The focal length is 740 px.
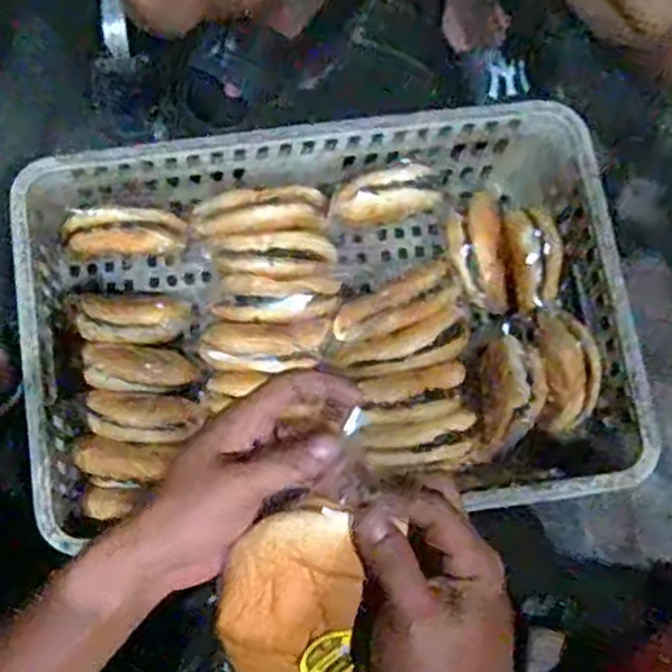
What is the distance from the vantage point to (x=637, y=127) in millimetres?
1077

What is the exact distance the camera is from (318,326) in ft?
2.770

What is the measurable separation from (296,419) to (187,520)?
82mm

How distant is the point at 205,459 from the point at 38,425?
1.274ft

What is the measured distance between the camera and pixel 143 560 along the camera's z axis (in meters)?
0.358

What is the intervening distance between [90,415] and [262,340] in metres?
0.202

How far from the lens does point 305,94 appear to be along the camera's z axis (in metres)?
1.046

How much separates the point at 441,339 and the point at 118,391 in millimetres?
356

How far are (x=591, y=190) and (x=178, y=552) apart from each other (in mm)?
649

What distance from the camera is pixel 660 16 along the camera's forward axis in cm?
105.3

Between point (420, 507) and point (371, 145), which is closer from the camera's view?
point (420, 507)

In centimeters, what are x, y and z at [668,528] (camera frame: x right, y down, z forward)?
(37.0, 23.1, 89.9)

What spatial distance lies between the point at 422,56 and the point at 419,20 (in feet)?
0.144

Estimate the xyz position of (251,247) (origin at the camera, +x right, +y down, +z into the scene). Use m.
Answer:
(-0.102, -0.090, 0.843)

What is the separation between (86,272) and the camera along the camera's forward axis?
2.881ft

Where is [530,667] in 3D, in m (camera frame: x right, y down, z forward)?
(0.156, 0.280, 0.615)

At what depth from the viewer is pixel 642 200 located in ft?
3.516

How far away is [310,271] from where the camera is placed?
862 mm

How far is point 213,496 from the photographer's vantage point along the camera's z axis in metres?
0.366
